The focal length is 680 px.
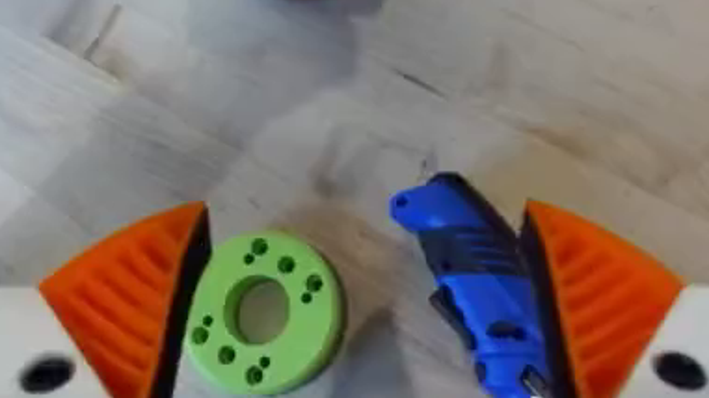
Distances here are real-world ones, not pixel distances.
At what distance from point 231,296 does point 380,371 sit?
9.1cm

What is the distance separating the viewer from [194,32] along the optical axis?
44.3cm

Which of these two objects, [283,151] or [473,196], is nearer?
[473,196]

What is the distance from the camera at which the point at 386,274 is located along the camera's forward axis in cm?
38.3

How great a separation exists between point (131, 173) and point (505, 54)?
0.242 meters

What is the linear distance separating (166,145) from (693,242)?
1.012 ft

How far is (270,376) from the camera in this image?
1.138 ft

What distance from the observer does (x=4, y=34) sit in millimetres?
471

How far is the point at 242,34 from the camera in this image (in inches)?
17.19

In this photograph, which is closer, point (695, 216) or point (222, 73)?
point (695, 216)

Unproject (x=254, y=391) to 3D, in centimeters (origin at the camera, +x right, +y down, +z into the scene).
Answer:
(-5.1, 9.8, 34.8)

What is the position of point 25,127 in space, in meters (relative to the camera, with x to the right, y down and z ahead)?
(-0.220, -0.048, 0.451)

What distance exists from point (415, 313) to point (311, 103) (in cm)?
14.2

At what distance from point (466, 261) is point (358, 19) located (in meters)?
0.179

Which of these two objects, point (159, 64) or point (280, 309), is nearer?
point (280, 309)

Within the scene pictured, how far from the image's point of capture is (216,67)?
434mm

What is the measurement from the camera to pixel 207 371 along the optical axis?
0.356m

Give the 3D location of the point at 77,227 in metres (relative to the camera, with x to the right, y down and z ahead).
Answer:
(-0.174, 0.018, 0.426)

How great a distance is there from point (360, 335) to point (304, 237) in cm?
6.5

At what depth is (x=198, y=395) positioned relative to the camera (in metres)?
0.388

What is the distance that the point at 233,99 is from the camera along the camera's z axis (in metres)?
0.427
